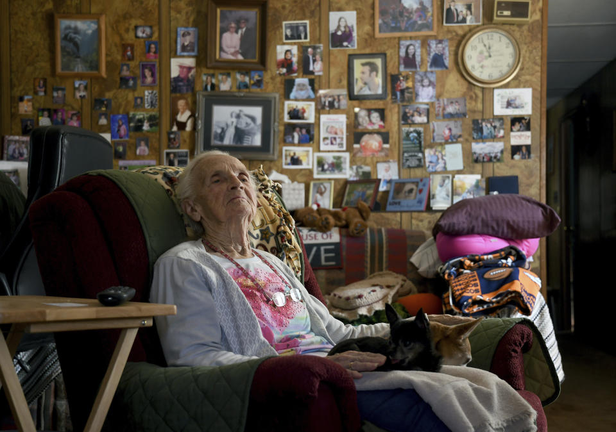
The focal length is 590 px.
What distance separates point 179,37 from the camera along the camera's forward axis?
157 inches

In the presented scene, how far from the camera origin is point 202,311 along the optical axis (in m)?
1.52

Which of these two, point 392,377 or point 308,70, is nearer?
point 392,377

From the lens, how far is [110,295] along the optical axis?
3.75ft

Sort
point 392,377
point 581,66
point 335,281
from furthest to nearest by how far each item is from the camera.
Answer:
point 581,66 > point 335,281 > point 392,377

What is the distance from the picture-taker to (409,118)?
154 inches

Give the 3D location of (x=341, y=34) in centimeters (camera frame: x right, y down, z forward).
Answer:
(23, -122, 394)

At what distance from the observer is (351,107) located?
3932mm

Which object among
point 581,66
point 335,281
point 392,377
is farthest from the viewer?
point 581,66

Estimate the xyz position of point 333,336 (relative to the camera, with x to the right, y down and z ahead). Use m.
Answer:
(0.08, 0.40, 1.95)

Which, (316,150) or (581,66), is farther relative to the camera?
(581,66)

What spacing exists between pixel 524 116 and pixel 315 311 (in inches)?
102

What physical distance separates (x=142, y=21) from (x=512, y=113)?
8.39 feet

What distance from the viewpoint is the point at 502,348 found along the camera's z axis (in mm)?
1655

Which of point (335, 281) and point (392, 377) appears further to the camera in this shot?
point (335, 281)

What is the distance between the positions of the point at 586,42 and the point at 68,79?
4.35 meters

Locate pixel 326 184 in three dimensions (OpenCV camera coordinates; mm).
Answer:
(122, -213, 3928)

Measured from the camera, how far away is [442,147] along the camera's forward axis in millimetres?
3887

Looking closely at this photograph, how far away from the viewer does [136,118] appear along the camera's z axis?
157 inches

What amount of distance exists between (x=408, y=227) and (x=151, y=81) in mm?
1998

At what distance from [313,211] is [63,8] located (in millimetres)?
2238

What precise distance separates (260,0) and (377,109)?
3.52 ft

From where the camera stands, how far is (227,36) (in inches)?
156
